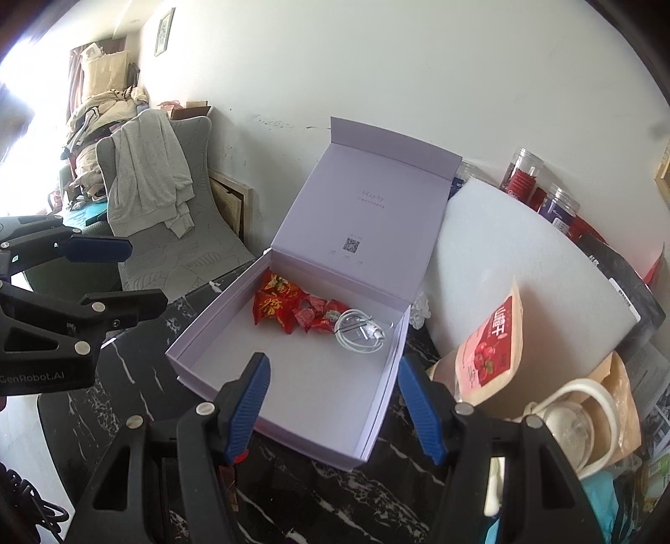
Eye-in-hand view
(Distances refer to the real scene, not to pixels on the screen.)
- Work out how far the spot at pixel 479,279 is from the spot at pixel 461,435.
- about 27.5 cm
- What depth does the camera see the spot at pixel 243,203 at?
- about 90.7 cm
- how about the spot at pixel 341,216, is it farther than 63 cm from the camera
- no
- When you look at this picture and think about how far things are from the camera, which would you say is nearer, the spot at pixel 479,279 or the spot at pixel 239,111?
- the spot at pixel 479,279
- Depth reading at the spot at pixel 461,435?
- about 6.2 cm
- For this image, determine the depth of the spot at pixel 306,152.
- about 64.6 cm
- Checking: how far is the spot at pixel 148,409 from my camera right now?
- about 21.4 cm
